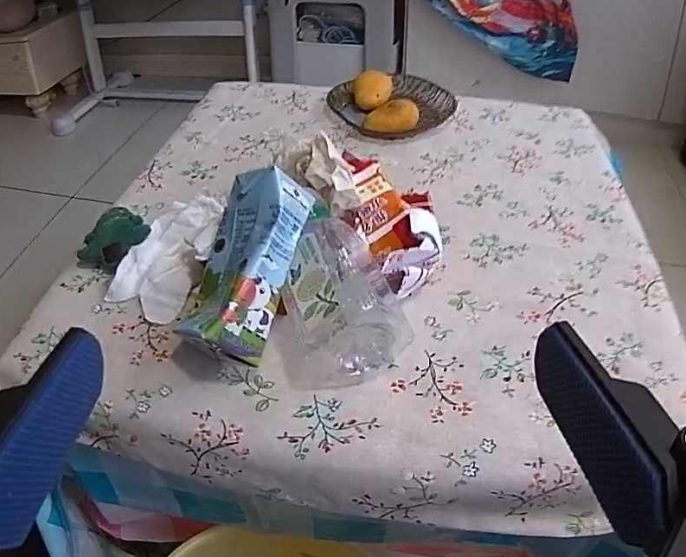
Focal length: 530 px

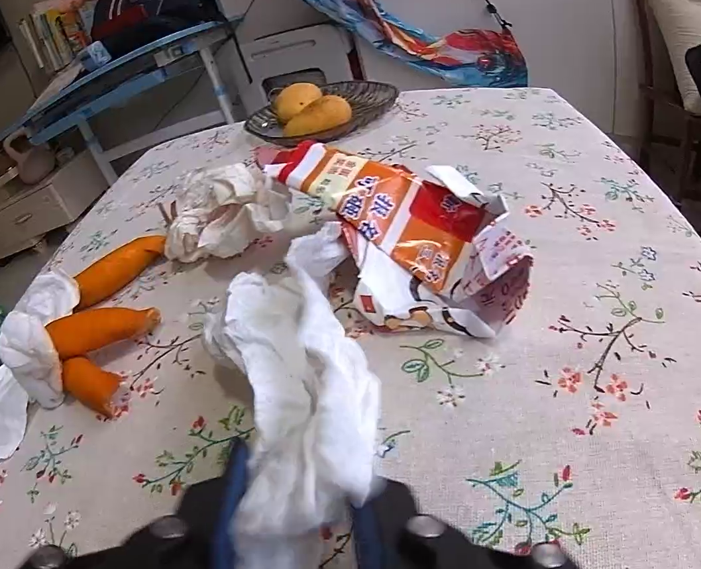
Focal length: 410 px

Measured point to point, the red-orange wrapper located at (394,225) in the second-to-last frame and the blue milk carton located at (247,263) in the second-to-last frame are 13.4 cm apart.
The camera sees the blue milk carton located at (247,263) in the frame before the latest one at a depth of 31.6 cm.
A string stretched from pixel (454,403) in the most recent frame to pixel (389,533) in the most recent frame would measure 7.0 cm.
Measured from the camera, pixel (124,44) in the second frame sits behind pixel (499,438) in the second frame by 70.4 cm.
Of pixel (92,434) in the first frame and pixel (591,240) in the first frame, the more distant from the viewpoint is pixel (591,240) in the first frame.
